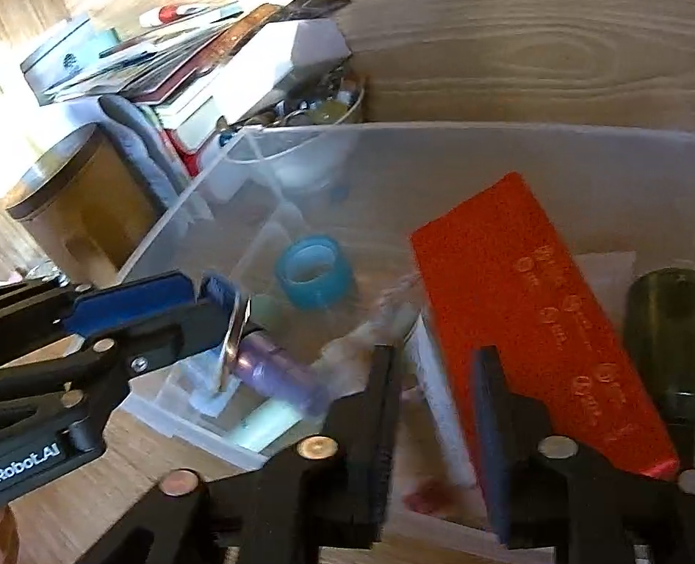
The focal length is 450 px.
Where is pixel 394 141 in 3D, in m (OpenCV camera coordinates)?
(0.021, -0.066, 0.205)

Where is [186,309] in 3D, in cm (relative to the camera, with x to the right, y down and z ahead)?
(-5.6, 1.0, 15.2)

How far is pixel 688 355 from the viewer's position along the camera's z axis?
0.119 metres

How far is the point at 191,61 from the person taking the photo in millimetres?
276

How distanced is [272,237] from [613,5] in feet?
0.809

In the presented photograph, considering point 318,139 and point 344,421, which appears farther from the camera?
point 318,139

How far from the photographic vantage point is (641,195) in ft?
0.532

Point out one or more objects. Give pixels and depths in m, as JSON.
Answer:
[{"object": "red box", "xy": [542, 328], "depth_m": 0.130}, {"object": "white tube", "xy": [439, 402], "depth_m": 0.158}, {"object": "dark green bottle", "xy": [677, 340], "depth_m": 0.124}]

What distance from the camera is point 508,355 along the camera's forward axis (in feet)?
0.434

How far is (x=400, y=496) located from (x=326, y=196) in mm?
172

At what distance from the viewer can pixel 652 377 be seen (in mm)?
123

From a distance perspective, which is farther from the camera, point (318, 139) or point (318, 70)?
point (318, 70)

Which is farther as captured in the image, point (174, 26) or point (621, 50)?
point (174, 26)

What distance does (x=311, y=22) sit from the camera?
26.7 cm

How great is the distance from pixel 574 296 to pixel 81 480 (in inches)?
11.13

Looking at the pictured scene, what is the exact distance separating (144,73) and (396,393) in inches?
10.27

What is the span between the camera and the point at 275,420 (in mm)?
192

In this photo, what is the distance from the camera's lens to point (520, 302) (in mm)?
139
